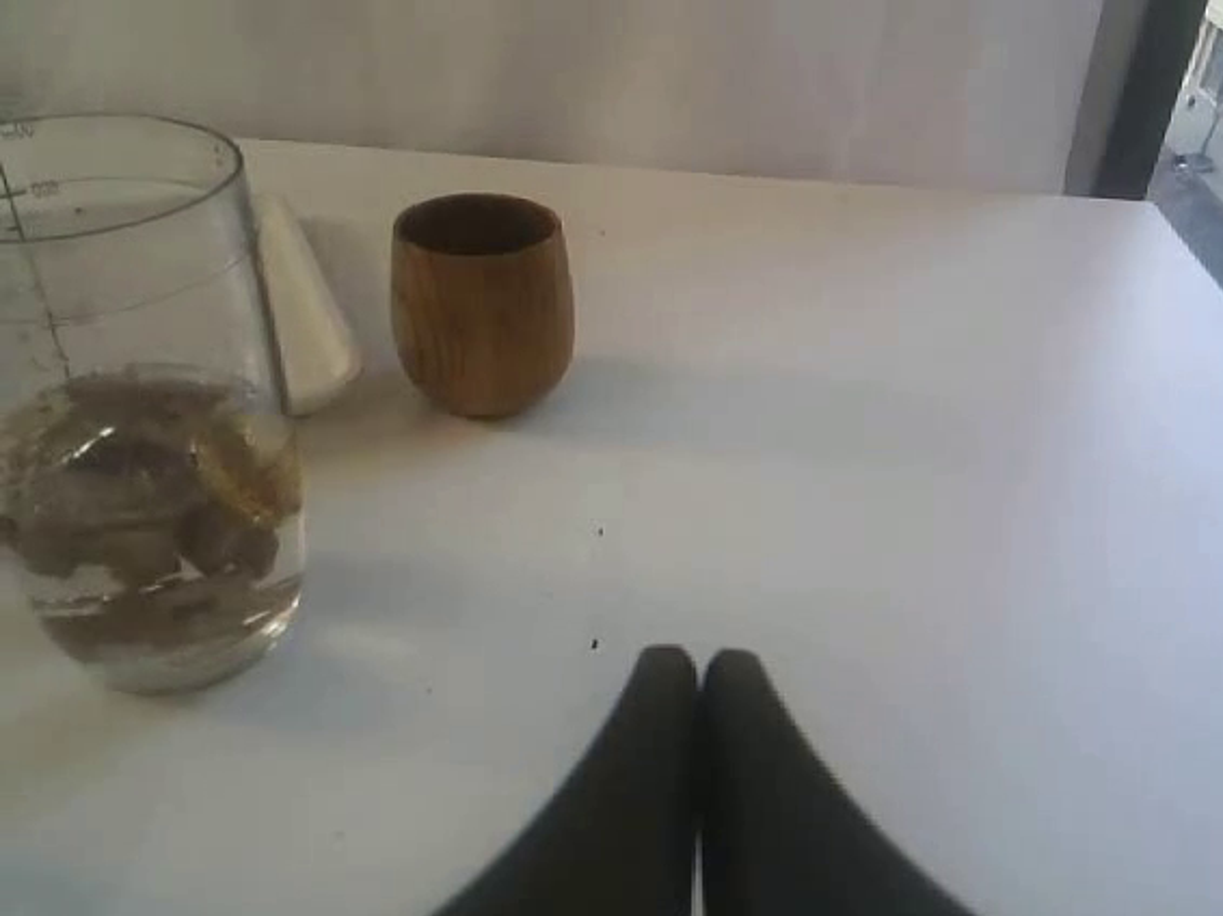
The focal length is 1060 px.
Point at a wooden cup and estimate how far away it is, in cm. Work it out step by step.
Pixel: (482, 307)
Opposite edges: (482, 195), (482, 415)
Size in the image = 415 − 195 = 220 px
Real size ≈ 9.4 cm
Depth = focal length × real size / size in the image = 1060 × 9.4 / 220 = 45.3 cm
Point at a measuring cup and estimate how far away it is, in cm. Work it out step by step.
Pixel: (152, 497)
Opposite edges: (151, 117), (151, 690)
Size in the image = 690 − 117 = 573 px
Real size ≈ 16.5 cm
Depth = focal length × real size / size in the image = 1060 × 16.5 / 573 = 30.5 cm
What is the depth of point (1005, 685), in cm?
35.0
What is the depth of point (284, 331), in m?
0.49
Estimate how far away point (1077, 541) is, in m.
0.41
